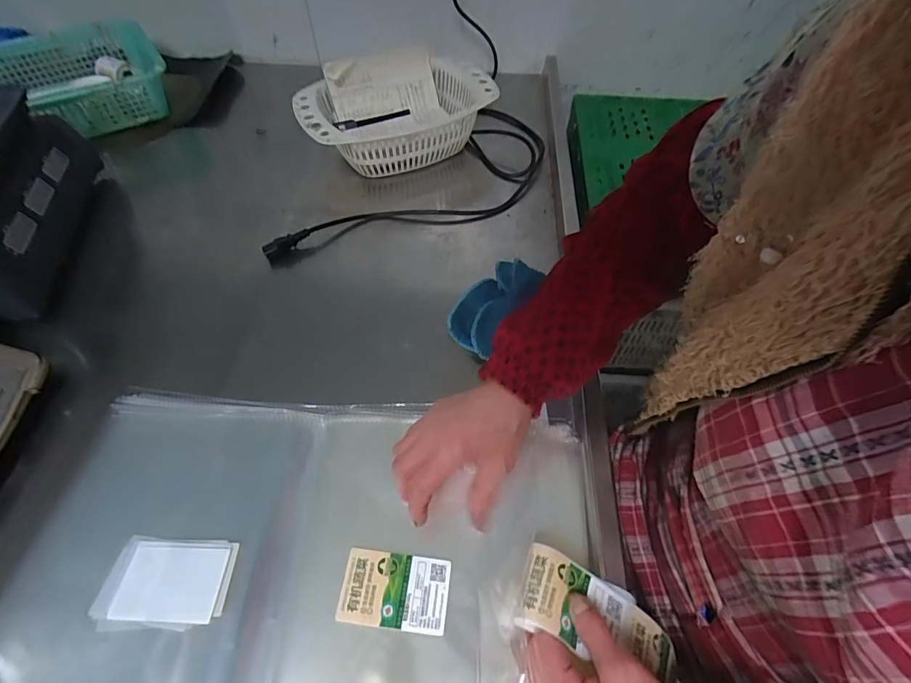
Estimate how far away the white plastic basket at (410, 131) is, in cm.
71.4
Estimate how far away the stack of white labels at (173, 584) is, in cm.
37.4
